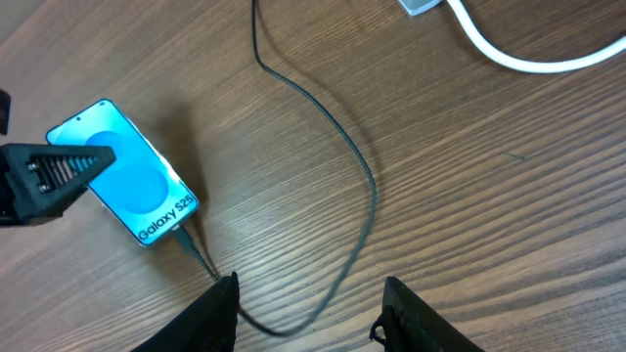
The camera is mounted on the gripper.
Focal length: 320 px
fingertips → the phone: 27.9 cm
